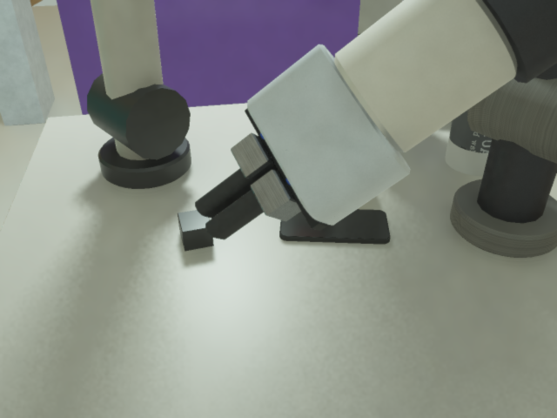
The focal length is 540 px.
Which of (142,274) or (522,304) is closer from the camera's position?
(522,304)

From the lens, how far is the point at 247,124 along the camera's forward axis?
988mm

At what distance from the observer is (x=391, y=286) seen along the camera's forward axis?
0.637m

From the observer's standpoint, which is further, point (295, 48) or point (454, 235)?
point (295, 48)

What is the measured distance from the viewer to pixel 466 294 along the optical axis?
0.624 meters

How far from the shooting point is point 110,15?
0.695 meters

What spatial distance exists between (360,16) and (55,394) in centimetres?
60.1

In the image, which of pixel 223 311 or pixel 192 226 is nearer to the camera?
pixel 223 311

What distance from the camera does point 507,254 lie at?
0.673m

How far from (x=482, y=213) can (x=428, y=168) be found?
0.179 meters

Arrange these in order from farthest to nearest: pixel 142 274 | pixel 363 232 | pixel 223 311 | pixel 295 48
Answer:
pixel 295 48 → pixel 363 232 → pixel 142 274 → pixel 223 311

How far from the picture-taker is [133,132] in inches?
29.66

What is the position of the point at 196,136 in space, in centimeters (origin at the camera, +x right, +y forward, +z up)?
(-14.5, 95.2, 12.8)

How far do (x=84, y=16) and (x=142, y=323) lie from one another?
3.030ft

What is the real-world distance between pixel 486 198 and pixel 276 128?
0.460m

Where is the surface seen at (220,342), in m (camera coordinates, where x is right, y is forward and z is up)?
(-0.061, 0.567, -0.140)

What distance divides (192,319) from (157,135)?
306mm

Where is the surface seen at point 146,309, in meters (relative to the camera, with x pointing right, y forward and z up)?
(-0.148, 0.607, -0.113)

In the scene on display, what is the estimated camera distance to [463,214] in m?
0.698

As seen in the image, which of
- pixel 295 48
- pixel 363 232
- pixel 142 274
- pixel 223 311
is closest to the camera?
pixel 223 311

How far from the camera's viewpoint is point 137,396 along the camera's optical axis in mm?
513

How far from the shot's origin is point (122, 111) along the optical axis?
0.747 m

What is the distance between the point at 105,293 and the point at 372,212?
36.3 cm
